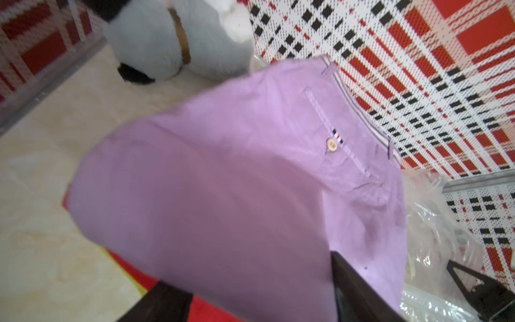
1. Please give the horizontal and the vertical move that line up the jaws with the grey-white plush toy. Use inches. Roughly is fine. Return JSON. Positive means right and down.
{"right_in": -6, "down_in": -5}
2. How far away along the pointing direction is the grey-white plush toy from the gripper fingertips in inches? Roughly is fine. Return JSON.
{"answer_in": 10}
